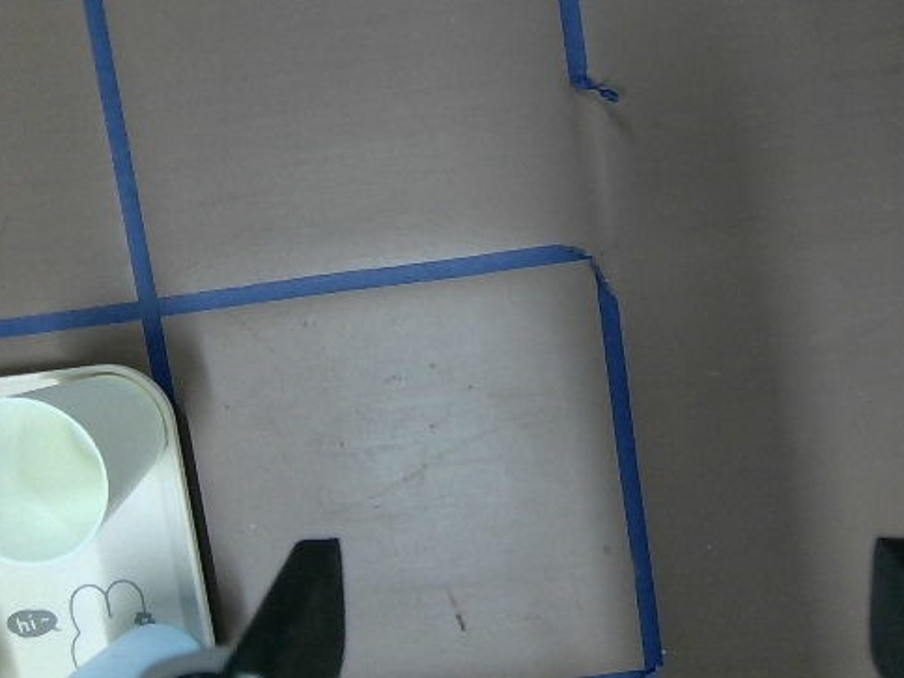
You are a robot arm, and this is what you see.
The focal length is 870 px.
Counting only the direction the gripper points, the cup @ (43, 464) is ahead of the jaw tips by 292 millimetres.
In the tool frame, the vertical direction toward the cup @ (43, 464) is down.
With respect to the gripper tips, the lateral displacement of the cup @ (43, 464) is 285 millimetres left.
